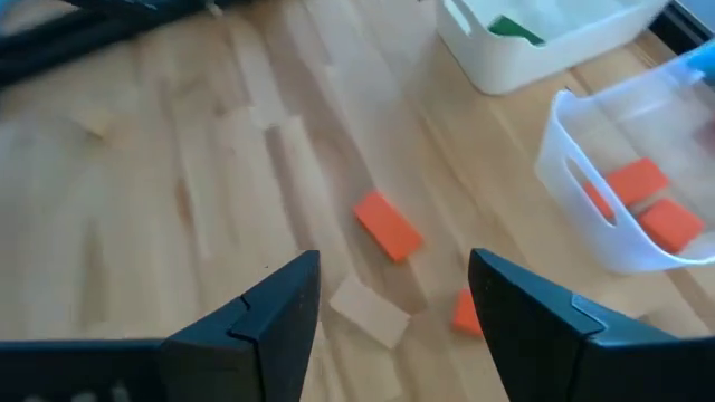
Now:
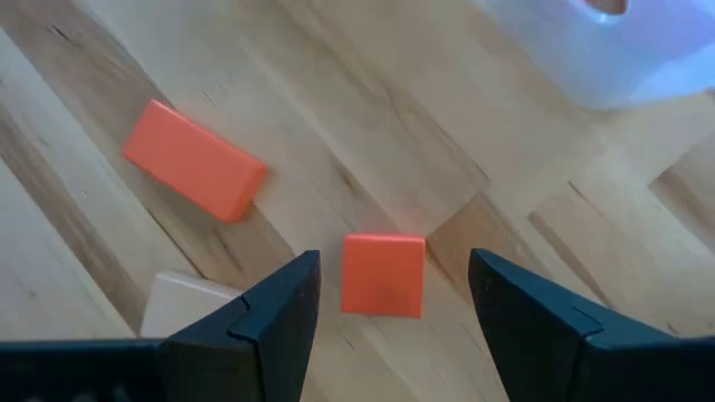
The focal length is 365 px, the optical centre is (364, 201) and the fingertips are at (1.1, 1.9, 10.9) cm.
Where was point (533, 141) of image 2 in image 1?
[571, 274]
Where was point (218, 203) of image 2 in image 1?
[393, 247]
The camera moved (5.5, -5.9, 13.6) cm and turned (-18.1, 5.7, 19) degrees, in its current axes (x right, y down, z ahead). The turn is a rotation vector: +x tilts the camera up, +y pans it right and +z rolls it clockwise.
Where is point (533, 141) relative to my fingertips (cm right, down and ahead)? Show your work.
Same point in image 1: (571, 274)
Lens distortion: small
Without the rotation = (571, 274) rotated by (18.1, -5.7, -19) degrees = (522, 96)
Disparity in y = 96 - 141 = -45 px
Pixels from centre = 96 - 201 = -105 px
Depth = (focal length * move down - pixels from centre * move ahead) / disparity = (365 * (-5.9) - (-105) * 13.6) / (-45) = (-2153.5 - (-1428)) / (-45) = -725.5 / (-45) = 16.1 cm
Right of the camera = (x - centre x) * depth / focal length = (533 - 364) * 16.1 / 365 = 7.5 cm
Down from the camera = (y - centre y) * depth / focal length = (141 - 201) * 16.1 / 365 = -2.6 cm
From the fingertips = (right, down, depth) - fingertips = (7.5, -2.6, 16.1) - (1.1, 1.9, 10.9) = (6.4, -4.5, 5.2) cm
Is that point where the fingertips would close? no
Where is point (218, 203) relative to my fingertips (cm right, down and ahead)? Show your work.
Same point in image 1: (393, 247)
Lens distortion: small
Without the rotation = (393, 247) rotated by (18.1, -5.7, -19) degrees = (351, 127)
Disparity in x = 351 - 218 = 133 px
Pixels from centre = 351 - 364 = -13 px
Depth = (focal length * move right - pixels from centre * move ahead) / disparity = (365 * 5.5 - (-13) * 13.6) / 133 = (2007.5 - (-176.8)) / 133 = 2184.3 / 133 = 16.4 cm
Right of the camera = (x - centre x) * depth / focal length = (218 - 364) * 16.4 / 365 = -6.6 cm
Down from the camera = (y - centre y) * depth / focal length = (203 - 201) * 16.4 / 365 = 0.1 cm
From the fingertips = (right, down, depth) - fingertips = (-6.6, 0.1, 16.4) - (1.1, 1.9, 10.9) = (-7.7, -1.8, 5.5) cm
Is that point where the fingertips would close? no
